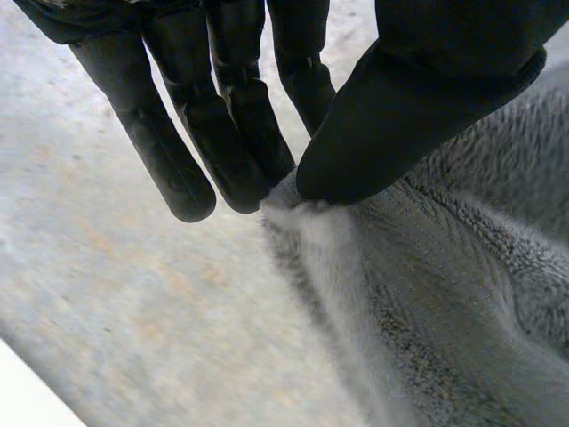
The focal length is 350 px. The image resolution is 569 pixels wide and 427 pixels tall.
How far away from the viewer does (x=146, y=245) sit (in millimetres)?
642

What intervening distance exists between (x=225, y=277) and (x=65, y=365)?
1.012 ft

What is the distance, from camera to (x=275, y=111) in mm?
725

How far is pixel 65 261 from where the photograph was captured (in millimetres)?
620

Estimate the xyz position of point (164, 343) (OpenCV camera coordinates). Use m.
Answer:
(-0.214, 0.227, 0.618)

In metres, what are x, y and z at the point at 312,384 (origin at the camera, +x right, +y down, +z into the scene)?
(0.050, 0.310, 0.641)

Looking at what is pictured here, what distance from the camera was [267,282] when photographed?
65.9 cm

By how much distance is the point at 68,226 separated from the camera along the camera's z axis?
0.630m

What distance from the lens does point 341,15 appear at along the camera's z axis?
2.534 ft

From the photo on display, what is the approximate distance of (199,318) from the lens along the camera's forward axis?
2.074ft

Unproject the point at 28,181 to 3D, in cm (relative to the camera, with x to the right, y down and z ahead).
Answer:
(-47.1, -6.5, 63.5)

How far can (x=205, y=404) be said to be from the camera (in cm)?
61.0

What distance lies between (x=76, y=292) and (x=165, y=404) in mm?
251

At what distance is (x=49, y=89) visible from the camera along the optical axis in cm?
66.8

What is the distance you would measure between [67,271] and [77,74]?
0.383 metres

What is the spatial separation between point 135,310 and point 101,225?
16.7cm

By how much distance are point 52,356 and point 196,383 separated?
250 millimetres

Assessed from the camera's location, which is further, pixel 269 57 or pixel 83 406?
pixel 269 57

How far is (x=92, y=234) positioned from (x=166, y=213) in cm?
13.8
